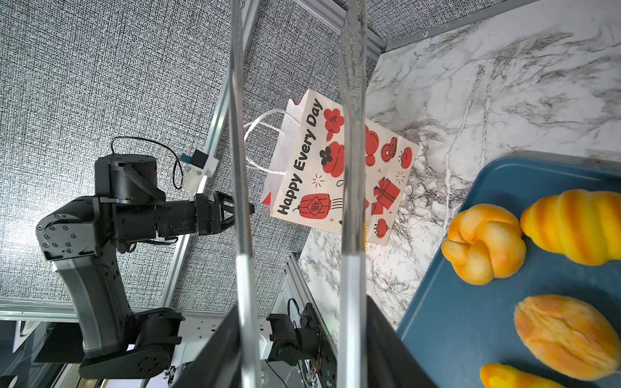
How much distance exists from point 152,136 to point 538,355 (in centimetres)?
80.4

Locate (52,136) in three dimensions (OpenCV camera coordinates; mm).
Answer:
(-614, -117, 532)

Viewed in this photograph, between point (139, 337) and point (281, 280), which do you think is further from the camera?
point (281, 280)

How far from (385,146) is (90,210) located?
1.608 ft

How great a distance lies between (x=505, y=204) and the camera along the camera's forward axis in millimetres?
297

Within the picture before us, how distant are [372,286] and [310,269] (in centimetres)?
26.9

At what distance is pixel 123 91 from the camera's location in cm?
55.0

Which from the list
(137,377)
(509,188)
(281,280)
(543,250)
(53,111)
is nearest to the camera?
(543,250)

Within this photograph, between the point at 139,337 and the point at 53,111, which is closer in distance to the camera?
the point at 139,337

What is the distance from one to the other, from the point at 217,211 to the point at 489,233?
0.390 meters

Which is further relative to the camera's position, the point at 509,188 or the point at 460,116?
the point at 460,116

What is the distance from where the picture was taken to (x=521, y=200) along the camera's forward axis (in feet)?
0.928

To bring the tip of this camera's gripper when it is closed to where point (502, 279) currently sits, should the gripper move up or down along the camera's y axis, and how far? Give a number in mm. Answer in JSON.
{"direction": "down", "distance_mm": 59}

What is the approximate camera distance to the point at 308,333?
56.3cm

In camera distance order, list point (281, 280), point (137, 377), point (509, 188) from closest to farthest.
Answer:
point (509, 188) < point (137, 377) < point (281, 280)

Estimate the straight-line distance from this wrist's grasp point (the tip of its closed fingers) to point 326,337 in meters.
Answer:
0.542

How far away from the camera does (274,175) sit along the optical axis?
40.7 cm

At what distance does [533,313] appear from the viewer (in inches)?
8.78

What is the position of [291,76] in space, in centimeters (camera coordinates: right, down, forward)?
(-3.3, -32.3, 67.0)

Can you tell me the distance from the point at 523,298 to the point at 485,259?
0.053 m

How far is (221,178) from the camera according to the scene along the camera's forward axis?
0.682 m

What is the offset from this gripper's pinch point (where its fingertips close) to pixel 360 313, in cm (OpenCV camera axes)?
(1.9, -1.2, -2.3)

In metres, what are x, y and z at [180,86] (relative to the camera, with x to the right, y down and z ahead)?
(-0.329, -0.256, 0.586)

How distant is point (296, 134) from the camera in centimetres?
34.9

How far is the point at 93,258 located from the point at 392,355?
0.410 m

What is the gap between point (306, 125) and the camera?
13.85 inches

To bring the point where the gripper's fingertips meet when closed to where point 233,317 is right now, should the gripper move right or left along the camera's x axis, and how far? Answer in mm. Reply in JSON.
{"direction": "left", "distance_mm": 27}
